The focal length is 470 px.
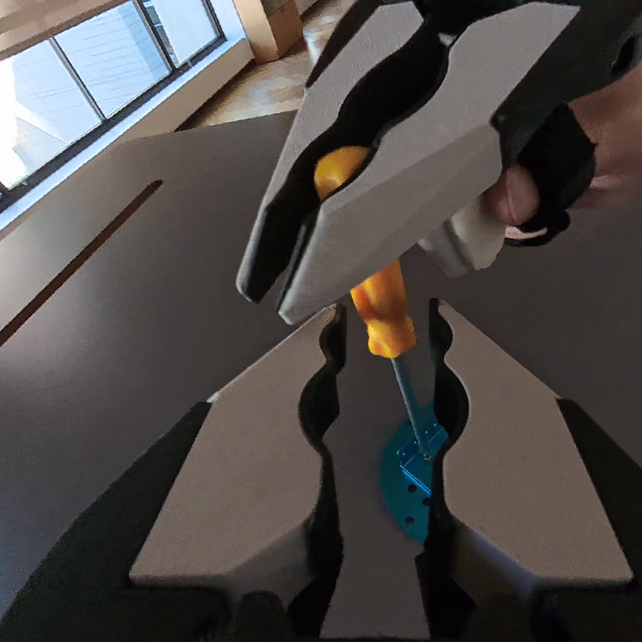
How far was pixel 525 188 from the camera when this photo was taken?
119 mm

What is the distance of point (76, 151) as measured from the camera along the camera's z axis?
4299 millimetres

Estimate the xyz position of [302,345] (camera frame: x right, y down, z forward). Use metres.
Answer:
(-0.003, 0.006, 0.114)

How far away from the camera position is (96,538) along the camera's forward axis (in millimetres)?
73

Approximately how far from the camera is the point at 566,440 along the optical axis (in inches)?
3.05

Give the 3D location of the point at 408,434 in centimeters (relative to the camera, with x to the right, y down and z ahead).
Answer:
(4.6, 5.8, 22.9)

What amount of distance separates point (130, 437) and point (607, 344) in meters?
0.28

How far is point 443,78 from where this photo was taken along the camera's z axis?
117mm

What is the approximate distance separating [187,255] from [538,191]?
0.37 meters

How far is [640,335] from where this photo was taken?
8.65 inches

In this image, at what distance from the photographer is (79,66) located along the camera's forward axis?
14.532ft

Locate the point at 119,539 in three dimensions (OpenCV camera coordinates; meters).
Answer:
(-0.028, 0.032, 0.072)

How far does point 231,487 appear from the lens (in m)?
0.08

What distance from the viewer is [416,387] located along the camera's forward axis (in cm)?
25.3
